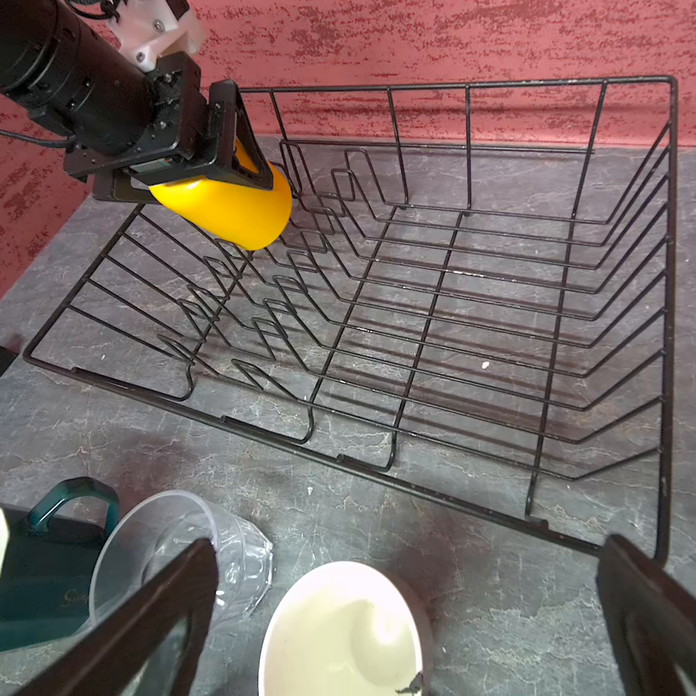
The fingertips would draw even with the yellow mug at column 227, row 207 after a forward move of 278 mm.
The along-axis distance from the fingertips to the grey mug at column 339, row 627 works out to 92 mm.
The off-center distance of the grey mug at column 339, row 627 from the gripper centerline is 43 mm to the left.
Taken left-right from the claw, the yellow mug at column 227, row 207 is located 149 mm to the left.
